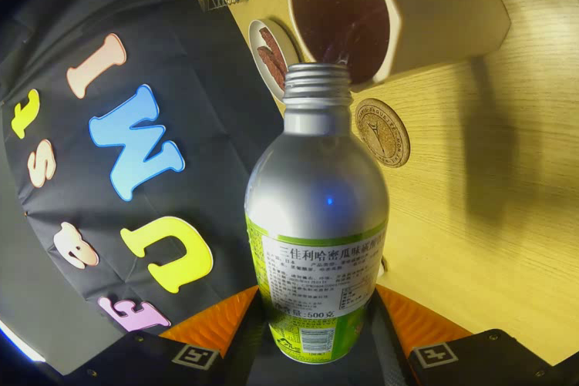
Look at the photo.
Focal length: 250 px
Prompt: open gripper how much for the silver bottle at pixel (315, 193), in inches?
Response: 2.2

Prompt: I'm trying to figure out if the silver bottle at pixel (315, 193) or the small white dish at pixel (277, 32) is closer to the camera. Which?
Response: silver bottle

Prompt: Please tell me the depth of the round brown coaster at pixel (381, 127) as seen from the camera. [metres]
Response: 0.332

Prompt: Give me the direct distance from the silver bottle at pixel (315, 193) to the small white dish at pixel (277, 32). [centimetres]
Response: 41.7

